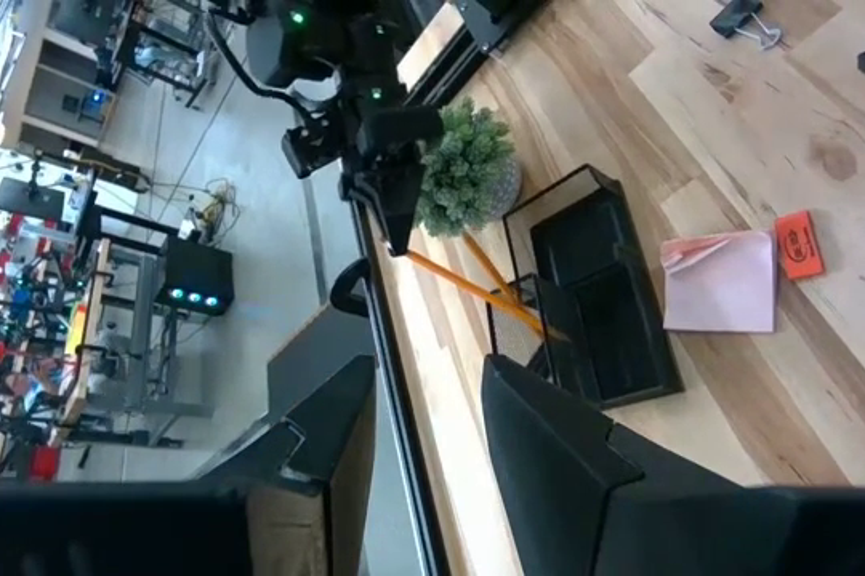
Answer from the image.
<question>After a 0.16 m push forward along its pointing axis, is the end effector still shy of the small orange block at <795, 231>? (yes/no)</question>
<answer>yes</answer>
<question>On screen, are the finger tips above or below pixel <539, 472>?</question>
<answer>The finger tips appear above pixel <539, 472> in the image.</answer>
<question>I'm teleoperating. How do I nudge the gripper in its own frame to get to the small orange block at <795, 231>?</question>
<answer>It's 28.1 cm to the right, 3.0 cm down and 26.8 cm forward in the gripper's frame.</answer>
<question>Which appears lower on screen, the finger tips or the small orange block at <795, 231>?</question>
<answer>In the photo, the finger tips appear lower than the small orange block at <795, 231>.</answer>
